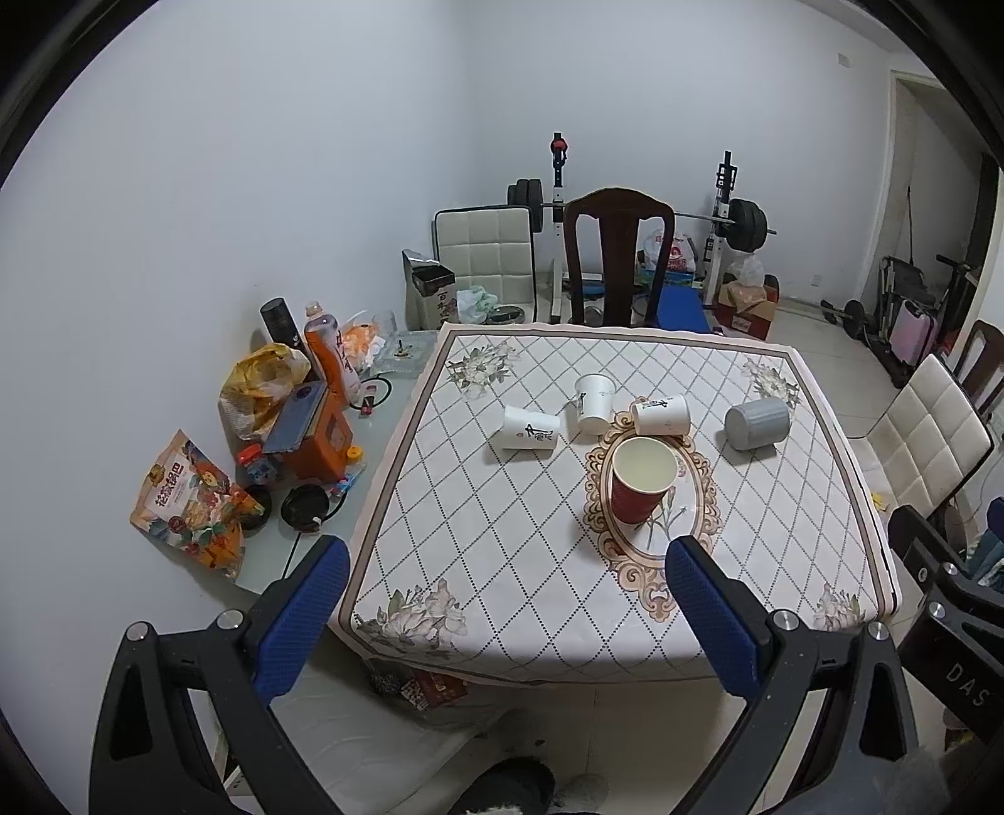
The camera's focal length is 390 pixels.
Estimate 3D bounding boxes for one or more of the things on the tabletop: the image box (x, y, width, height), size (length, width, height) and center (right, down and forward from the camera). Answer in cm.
1. red paper cup: [611, 436, 67, 88], [8.6, 8.1, 11.2], [18.9, 11.2, 50.6] cm
2. white paper cup: [499, 406, 61, 44], [9.5, 4.3, 7.0], [4.5, 4.4, 62.5] cm
3. white paper cup: [576, 373, 40, 63], [8.7, 6.3, 6.8], [16.3, 0.0, 65.6] cm

